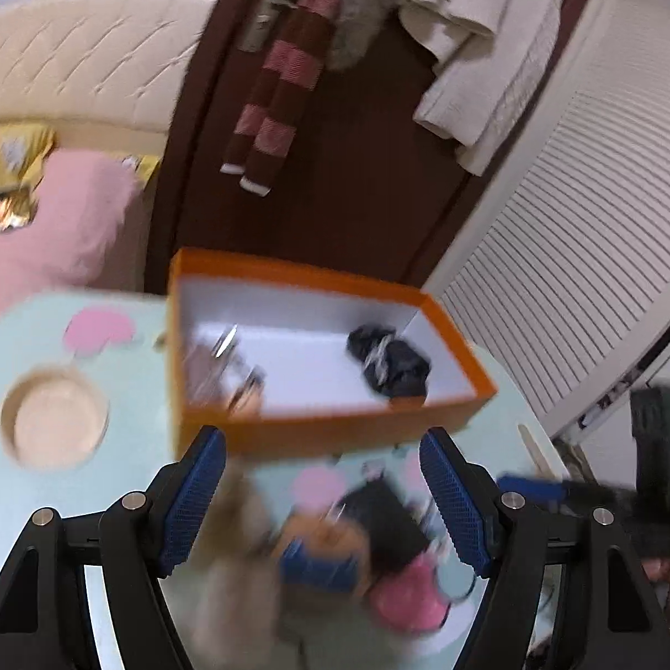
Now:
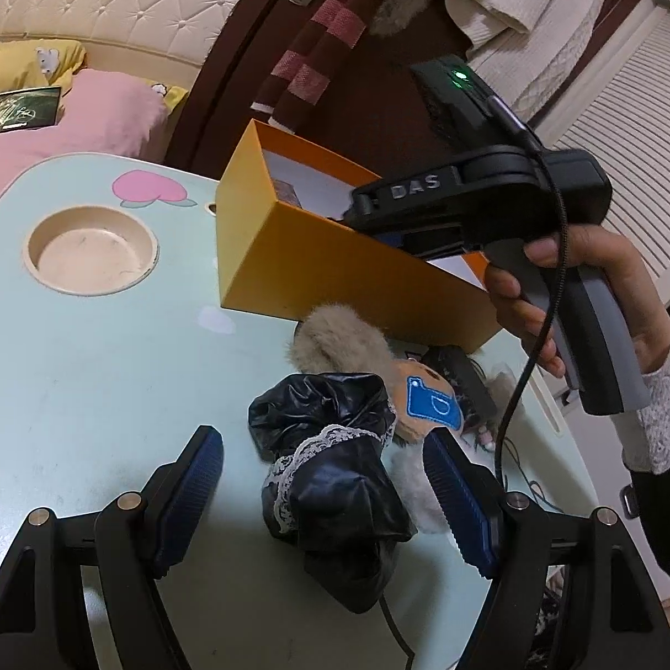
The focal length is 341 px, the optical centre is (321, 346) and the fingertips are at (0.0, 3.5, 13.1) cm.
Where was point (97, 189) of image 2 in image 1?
[52, 340]
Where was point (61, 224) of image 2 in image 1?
[25, 389]
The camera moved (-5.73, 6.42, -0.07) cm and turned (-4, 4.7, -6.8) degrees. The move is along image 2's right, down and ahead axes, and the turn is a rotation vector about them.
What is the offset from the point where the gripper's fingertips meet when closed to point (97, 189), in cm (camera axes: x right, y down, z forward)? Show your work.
Same point in image 1: (52, 340)
Lens distortion: too large to triangulate
Estimated depth ≈ 17.2 cm
Right of the camera ≈ -14.9 cm
Down from the camera ≈ -10.4 cm
Offset = (right, down, depth) − fingertips = (-14.9, -10.4, 17.2) − (0.0, 3.5, 13.1) = (-14.9, -13.9, 4.1) cm
Between the fingers? no
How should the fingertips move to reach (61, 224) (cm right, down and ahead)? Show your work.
Same point in image 1: (25, 389)
Lens distortion: too large to triangulate
Estimated depth ≈ 13.9 cm
Right of the camera ≈ -14.4 cm
Down from the camera ≈ -6.8 cm
Offset = (right, down, depth) − fingertips = (-14.4, -6.8, 13.9) − (0.0, 3.5, 13.1) = (-14.4, -10.3, 0.8) cm
Between the fingers? no
